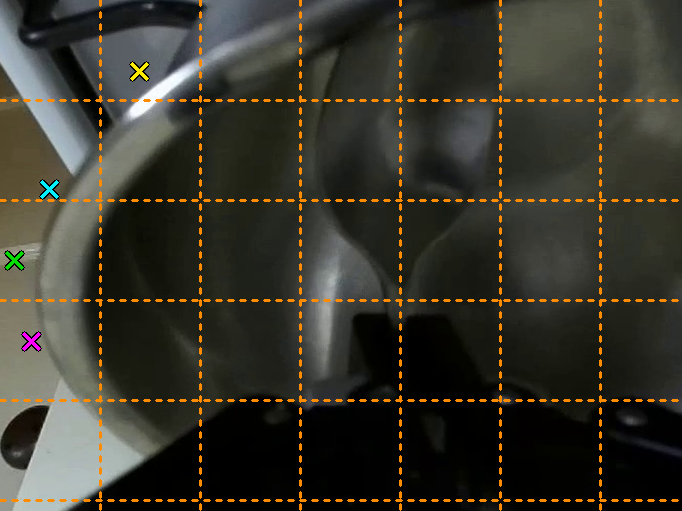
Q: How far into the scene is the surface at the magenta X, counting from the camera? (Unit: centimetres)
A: around 75.4 cm
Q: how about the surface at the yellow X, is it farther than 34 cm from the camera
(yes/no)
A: no
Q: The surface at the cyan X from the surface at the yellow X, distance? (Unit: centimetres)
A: around 77.4 cm
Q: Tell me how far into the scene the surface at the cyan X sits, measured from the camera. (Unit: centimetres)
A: around 94.8 cm
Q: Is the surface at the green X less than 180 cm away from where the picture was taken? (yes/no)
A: yes
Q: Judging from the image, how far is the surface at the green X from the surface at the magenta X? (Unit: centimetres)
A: around 15.2 cm
